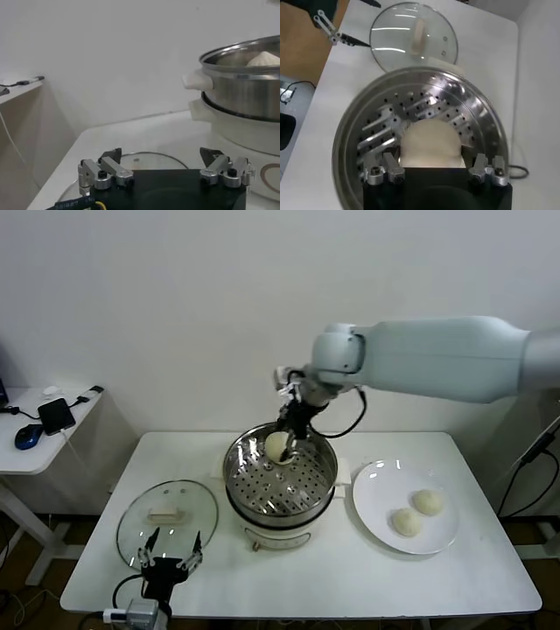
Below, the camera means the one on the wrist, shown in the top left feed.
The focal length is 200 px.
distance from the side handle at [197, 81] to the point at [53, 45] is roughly 53.1cm
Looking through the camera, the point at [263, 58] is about 38.2cm away.
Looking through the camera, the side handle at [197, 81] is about 32.0cm away.
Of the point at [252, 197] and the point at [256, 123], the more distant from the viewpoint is the point at [252, 197].
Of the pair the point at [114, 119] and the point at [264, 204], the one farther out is the point at [114, 119].
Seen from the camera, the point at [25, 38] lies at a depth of 65.7cm.
